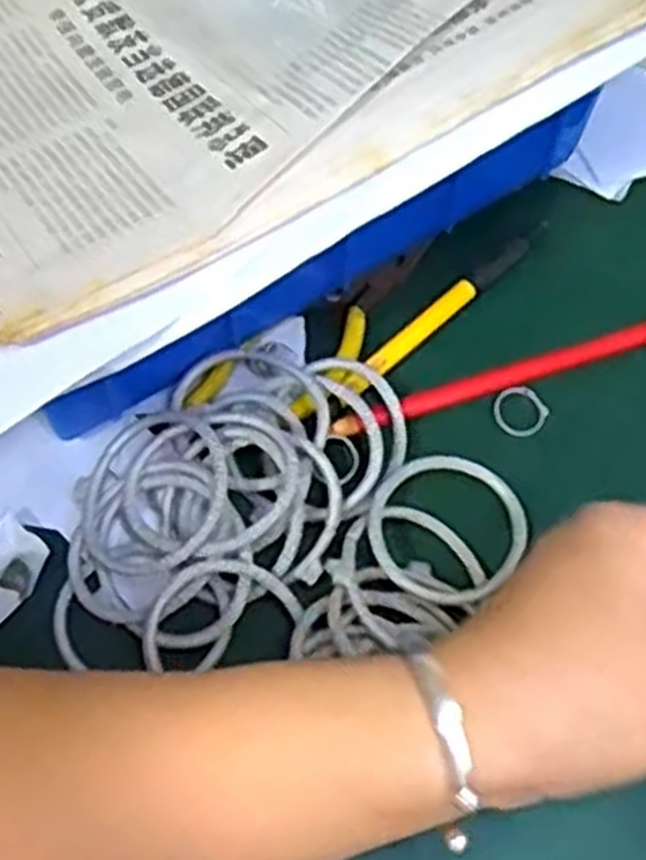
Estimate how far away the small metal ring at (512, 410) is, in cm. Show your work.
Opposite edges: (491, 412), (550, 412)
Actual size ≈ 2.4 cm
Apparent size = 550 - 491 = 59 px
Focal length ≈ 970 px
Distance from the camera = focal length * actual size / apparent size = 970 * 2.4 / 59 = 39.5 cm
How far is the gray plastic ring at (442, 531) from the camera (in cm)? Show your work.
Opposite edges: (365, 532), (528, 532)
Actual size ≈ 6.2 cm
Apparent size = 528 - 365 = 163 px
Distance from the camera = focal length * actual size / apparent size = 970 * 6.2 / 163 = 36.9 cm
